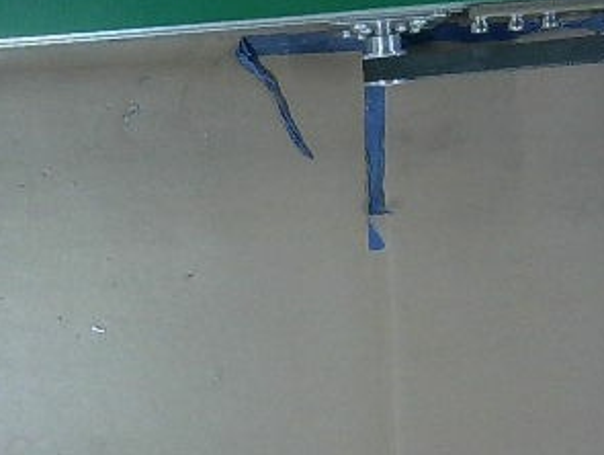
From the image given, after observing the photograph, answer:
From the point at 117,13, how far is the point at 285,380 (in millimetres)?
196

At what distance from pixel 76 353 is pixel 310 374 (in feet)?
0.382

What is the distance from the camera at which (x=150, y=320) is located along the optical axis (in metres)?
0.471

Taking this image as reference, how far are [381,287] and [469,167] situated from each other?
73 mm

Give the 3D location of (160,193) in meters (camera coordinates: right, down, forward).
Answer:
(-0.069, -0.017, 0.465)

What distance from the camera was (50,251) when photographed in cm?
46.8

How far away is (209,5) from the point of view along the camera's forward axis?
0.387 metres

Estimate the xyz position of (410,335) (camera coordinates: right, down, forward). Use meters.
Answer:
(0.054, 0.053, 0.471)

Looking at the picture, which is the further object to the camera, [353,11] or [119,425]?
[119,425]

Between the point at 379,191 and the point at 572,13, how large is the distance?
127 millimetres

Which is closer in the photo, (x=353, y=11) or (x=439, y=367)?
(x=353, y=11)

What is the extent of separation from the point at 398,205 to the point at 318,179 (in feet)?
0.135

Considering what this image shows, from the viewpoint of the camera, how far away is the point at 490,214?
1.530 ft

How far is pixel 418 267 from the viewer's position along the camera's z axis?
1.537 ft

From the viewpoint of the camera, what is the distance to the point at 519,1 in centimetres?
38.5

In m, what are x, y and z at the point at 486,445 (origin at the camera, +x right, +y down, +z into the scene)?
(0.092, 0.109, 0.476)

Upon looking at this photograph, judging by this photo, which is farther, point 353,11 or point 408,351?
point 408,351

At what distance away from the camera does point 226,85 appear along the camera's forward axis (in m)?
0.461

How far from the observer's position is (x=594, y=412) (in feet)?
1.557

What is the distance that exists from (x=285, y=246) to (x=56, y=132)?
12.5cm

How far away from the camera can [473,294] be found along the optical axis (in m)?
0.470
